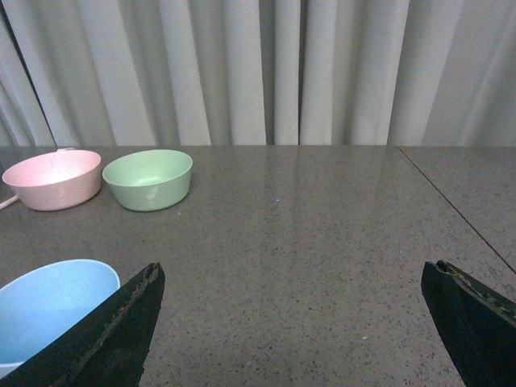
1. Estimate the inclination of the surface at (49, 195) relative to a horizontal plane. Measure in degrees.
77
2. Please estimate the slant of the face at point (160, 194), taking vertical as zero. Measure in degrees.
16
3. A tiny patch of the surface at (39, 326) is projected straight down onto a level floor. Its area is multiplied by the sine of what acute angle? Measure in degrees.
9
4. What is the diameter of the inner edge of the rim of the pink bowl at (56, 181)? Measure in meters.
0.110
